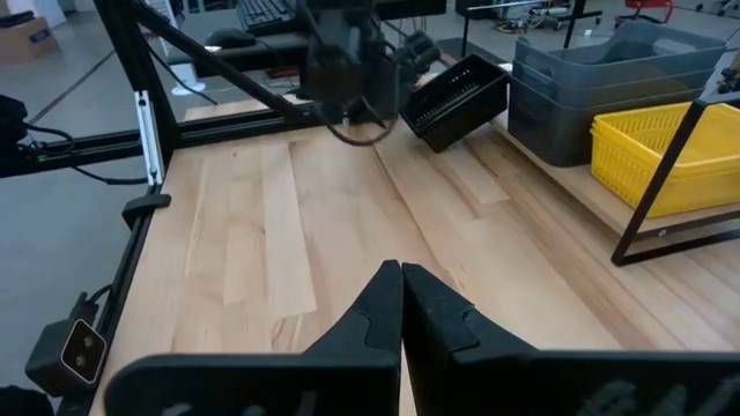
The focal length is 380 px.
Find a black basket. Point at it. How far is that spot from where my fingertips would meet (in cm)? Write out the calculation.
Where the fingertips would meet: at (404, 274), depth ≈ 10.9 cm
Black basket: at (464, 105), depth ≈ 54.6 cm
Forward = object depth - fingertip depth = 54.6 - 10.9 = 43.7 cm
Right of the fingertips ≈ 13.0 cm
Down from the fingertips ≈ -17.2 cm
Distance = √(forward² + right² + down²) = √(43.7² + 13.0² + (-17.2)²) = 48.7 cm
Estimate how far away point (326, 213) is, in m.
0.49
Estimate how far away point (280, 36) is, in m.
0.97
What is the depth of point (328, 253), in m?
0.43
